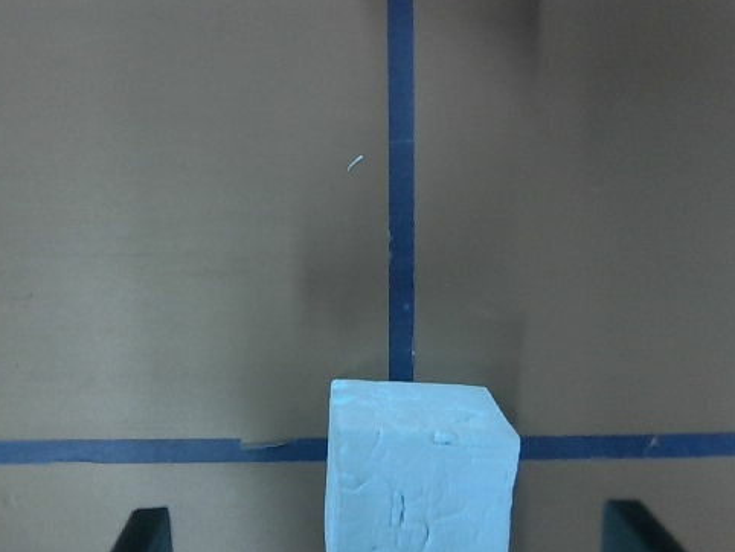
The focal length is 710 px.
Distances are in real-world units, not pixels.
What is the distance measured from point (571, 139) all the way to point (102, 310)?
202 millimetres

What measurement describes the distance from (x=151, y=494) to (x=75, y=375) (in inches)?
2.36

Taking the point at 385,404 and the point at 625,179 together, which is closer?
the point at 385,404

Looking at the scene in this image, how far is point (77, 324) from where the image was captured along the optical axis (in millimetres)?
286

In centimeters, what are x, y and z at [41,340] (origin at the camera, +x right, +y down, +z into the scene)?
(-13.5, 2.7, 28.6)

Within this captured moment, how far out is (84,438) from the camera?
292 millimetres

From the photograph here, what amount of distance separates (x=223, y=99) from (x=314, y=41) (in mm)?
43

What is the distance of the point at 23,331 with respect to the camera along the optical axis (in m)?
0.286

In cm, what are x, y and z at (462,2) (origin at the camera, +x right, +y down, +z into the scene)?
(3.7, -10.7, 27.7)

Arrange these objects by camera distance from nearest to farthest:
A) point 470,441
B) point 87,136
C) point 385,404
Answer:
1. point 470,441
2. point 385,404
3. point 87,136

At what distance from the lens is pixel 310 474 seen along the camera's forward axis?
0.981ft

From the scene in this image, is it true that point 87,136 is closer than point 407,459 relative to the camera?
No

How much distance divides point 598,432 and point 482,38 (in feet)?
0.548

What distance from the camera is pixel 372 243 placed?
28.7 cm

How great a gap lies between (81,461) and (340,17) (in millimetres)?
212

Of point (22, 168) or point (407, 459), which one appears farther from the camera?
point (22, 168)

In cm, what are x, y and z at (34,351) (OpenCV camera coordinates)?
(-13.8, 3.1, 28.7)

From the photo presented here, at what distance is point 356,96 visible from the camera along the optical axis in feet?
0.917

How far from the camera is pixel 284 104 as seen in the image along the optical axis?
279mm

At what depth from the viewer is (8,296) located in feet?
0.931

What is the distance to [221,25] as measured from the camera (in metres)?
0.274

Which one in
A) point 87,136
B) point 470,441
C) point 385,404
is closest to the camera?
point 470,441
